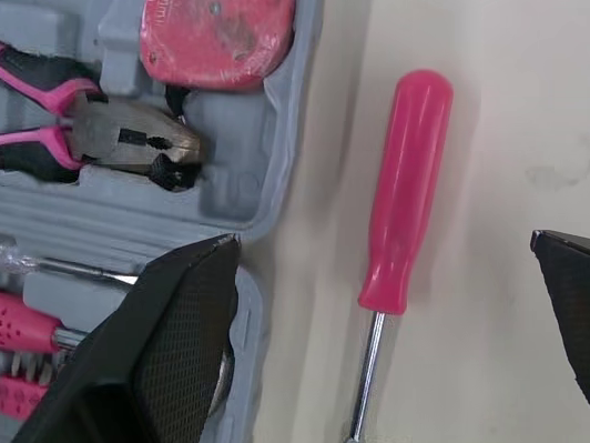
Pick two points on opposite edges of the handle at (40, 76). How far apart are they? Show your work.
Physical size ≈ 1.9 cm
Endpoints: (34, 100), (46, 56)
Size in the image = √((46 - 34)² + (100 - 56)²) = 46 px
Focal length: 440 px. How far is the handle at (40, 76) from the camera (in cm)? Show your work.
Distance from the camera = focal length · physical size / size in the image = 440 · 1.9 / 46 = 18.2 cm
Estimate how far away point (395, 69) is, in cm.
16.8
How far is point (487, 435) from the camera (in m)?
0.168
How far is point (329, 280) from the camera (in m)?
0.173
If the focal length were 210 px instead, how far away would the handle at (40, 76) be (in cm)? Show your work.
Distance from the camera = focal length · physical size / size in the image = 210 · 1.9 / 46 = 8.7 cm
